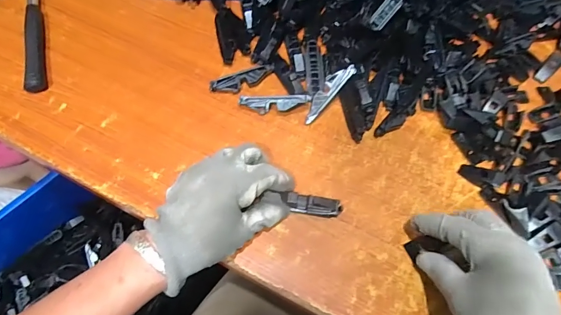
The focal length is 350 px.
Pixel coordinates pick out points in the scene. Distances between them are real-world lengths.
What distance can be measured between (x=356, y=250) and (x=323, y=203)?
0.06m

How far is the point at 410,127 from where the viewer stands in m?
0.42

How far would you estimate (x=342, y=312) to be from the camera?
1.069 ft

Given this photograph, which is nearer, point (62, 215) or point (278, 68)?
point (278, 68)

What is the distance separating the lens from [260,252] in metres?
0.35

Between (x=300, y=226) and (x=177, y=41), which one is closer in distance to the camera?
(x=300, y=226)

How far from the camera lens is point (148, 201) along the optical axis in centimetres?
35.6

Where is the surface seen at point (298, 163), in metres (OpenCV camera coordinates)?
(0.020, 0.007, 0.391)

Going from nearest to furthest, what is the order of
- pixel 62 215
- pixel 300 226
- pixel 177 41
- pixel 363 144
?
pixel 300 226 → pixel 363 144 → pixel 177 41 → pixel 62 215

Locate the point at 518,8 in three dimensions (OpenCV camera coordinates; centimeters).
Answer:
(31.5, -19.8, 48.1)

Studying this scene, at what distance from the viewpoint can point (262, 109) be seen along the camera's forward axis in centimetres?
41.0

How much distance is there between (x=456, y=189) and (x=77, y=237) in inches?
29.82

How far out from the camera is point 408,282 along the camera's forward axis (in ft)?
1.14

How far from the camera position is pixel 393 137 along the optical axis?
0.41m

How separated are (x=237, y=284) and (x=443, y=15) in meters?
0.43

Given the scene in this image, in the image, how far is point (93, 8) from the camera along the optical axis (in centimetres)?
45.8

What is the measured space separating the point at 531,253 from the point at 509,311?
0.159ft

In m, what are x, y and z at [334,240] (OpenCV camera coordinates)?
(0.053, 0.082, 0.357)

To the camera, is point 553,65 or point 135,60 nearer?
point 135,60

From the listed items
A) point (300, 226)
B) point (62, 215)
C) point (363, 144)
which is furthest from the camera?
point (62, 215)

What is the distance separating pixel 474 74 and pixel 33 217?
0.86m

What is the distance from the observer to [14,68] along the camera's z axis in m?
0.41

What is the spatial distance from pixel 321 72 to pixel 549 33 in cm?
33.6
